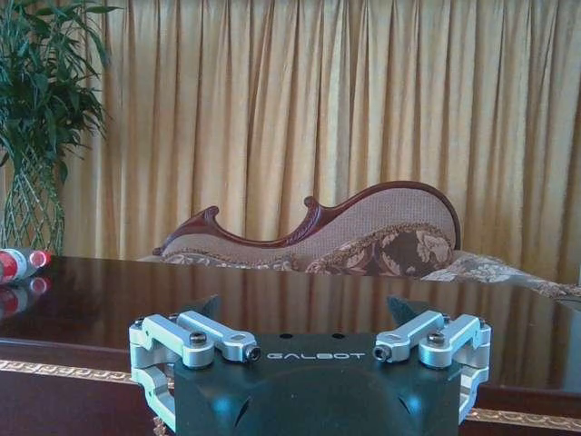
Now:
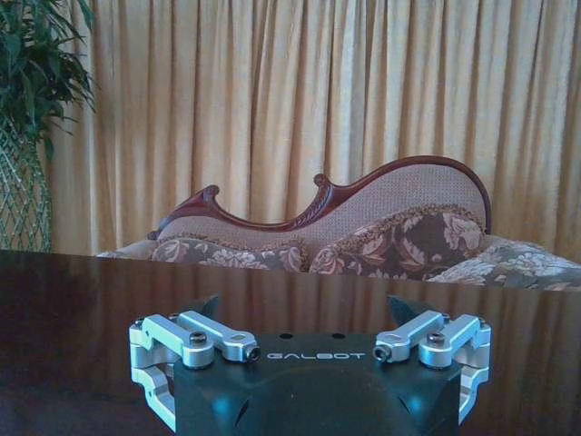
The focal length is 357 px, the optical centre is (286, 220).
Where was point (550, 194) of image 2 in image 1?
[515, 215]
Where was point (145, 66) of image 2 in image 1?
[151, 98]
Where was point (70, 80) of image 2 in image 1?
[84, 111]
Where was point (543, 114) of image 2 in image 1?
[506, 145]
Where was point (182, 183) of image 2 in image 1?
[182, 204]
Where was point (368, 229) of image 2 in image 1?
[351, 245]
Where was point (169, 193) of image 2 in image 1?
[170, 213]
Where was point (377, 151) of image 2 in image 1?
[361, 176]
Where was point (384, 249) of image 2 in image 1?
[365, 262]
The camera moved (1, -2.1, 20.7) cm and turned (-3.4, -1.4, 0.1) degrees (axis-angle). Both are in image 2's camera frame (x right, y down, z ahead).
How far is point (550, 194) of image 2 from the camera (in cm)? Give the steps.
Match in image 1: (515, 215)
Lens distortion: small
With the camera's turn undone = (515, 215) rotated by (3.4, 1.4, -0.1) degrees = (528, 193)
Shift in x = 528 - 550 = -22 px
Pixels from centre = 528 - 286 = 242 px
Depth = (focal length * move right - pixels from centre * move ahead) / shift = (357 * 1 - 242 * 20.7) / (-22) = (357 - 5009.4) / (-22) = -4652.4 / (-22) = 211.5 cm
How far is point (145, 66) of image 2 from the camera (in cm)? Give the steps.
Match in image 1: (151, 98)
Lens distortion: small
With the camera's turn undone = (151, 98) rotated by (3.4, 1.4, -0.1) degrees = (158, 75)
Shift in x = 158 - 145 = 13 px
Pixels from centre = 158 - 286 = -128 px
Depth = (focal length * move right - pixels from centre * move ahead) / shift = (357 * 1 - (-128) * 20.7) / 13 = (357 - (-2649.6)) / 13 = 3006.6 / 13 = 231.3 cm
